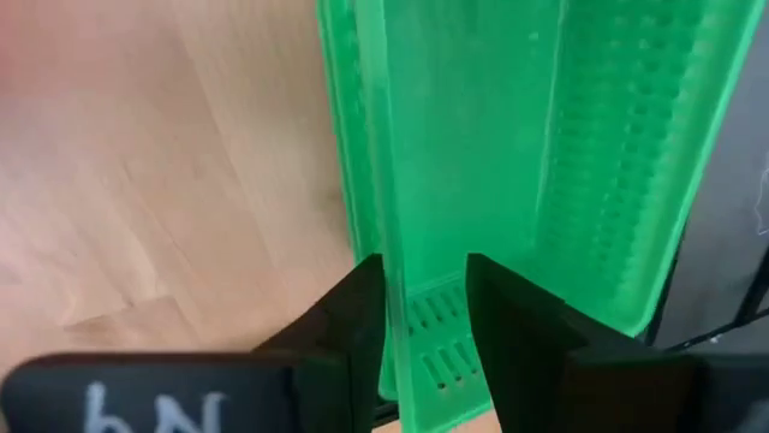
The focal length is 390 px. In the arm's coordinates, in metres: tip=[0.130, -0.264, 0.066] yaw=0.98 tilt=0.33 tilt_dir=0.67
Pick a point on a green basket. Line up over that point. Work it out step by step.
Green basket: pixel (517, 143)
Where the gripper would land: (350, 177)
Error right in the image ≈ 0.088 m
Error up in the image ≈ 0.010 m
Image right, in the arm's axes = (cos(yaw), sin(yaw)) = (cos(0.98), sin(0.98)) = (0.557, 0.830)
Image up, in the arm's axes = (-sin(yaw), cos(yaw)) = (-0.830, 0.557)
Move = error right · image right + error up · image up = 0.088 · (0.557, 0.830) + 0.010 · (-0.830, 0.557) = (0.041, 0.079) m
New position = tip + move = (0.130, -0.264) + (0.041, 0.079) = (0.171, -0.185) m
Length of the move = √(0.041² + 0.079²) = 0.089 m
Lined up before moving (within 0.02 m)? 0.089 ≥ 0.02, so no
